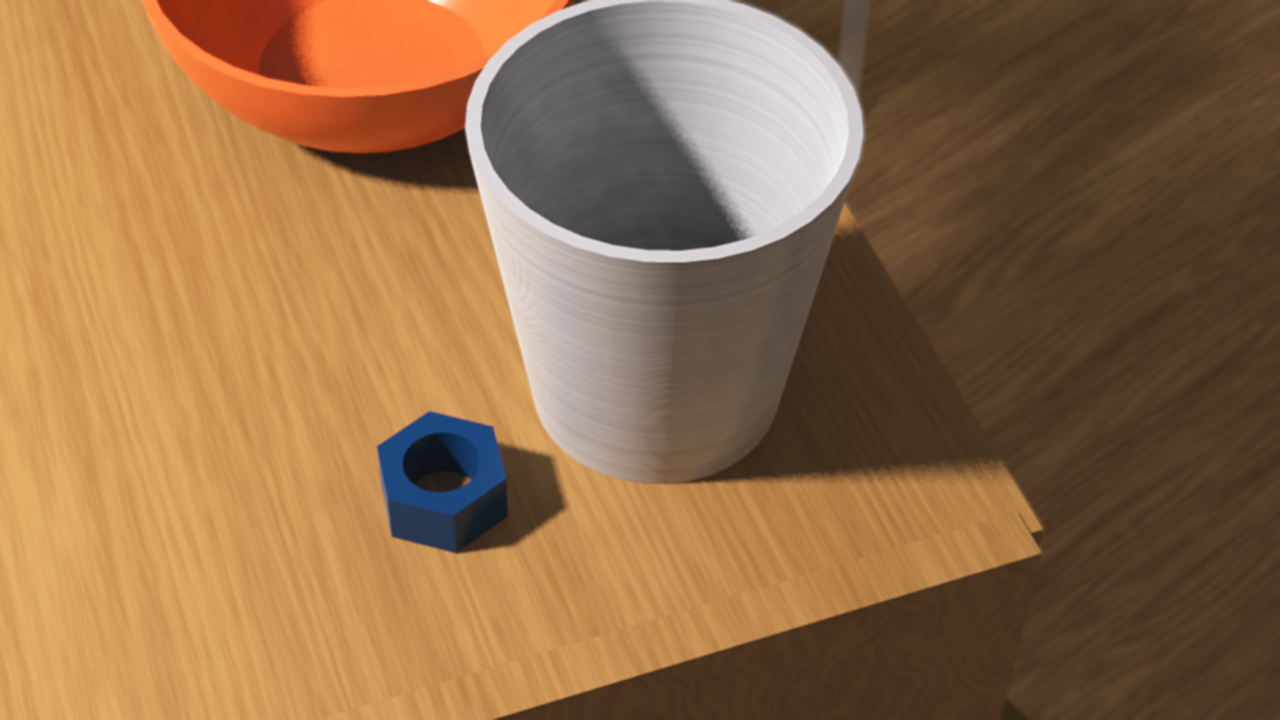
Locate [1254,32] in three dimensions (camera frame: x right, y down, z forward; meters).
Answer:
(0.775, -0.413, 2.866)

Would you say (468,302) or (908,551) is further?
(468,302)

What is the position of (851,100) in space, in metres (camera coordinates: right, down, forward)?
(0.043, -0.053, 0.463)

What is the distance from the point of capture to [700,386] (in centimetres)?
47.1

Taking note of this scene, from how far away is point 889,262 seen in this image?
2.59 meters

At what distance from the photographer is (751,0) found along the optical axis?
9.490ft

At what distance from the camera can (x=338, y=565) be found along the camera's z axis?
48.6 cm

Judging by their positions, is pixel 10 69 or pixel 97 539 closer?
pixel 97 539

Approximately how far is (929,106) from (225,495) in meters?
2.33

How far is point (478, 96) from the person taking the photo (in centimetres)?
46.2

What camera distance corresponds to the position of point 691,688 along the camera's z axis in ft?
1.57

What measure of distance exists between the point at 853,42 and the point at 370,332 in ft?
6.95

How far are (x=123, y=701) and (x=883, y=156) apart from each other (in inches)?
90.46

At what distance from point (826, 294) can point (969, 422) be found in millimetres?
50

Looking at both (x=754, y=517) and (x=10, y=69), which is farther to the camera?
(x=10, y=69)

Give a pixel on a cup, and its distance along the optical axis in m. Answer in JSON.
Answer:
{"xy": [661, 174], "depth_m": 0.512}

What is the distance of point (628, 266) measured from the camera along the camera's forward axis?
0.43m

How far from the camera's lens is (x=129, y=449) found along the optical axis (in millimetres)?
507
